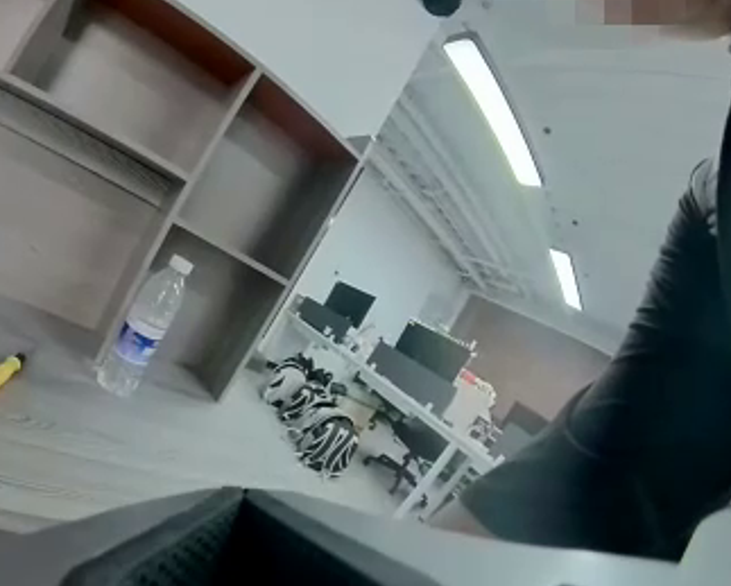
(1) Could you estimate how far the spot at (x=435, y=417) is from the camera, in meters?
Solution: ~2.39 m
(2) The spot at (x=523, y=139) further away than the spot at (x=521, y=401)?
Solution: no
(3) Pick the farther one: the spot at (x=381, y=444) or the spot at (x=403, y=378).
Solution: the spot at (x=381, y=444)
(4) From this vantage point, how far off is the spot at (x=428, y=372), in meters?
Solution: ~2.61 m
